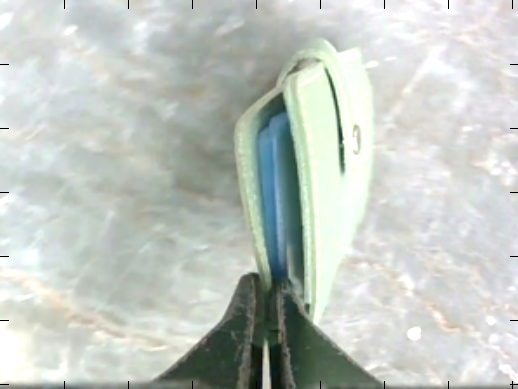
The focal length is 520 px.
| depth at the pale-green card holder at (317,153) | 0.14 m |
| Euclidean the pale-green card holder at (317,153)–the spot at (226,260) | 0.09 m |
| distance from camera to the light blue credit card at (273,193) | 0.14 m |
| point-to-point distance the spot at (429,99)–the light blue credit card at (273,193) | 0.14 m |
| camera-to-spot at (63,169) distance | 0.18 m |
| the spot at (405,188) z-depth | 0.25 m |
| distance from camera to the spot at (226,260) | 0.22 m |
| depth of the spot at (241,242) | 0.22 m |
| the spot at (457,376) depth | 0.28 m |
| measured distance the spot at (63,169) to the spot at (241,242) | 0.07 m |
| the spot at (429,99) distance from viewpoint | 0.25 m |
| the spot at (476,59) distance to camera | 0.26 m |
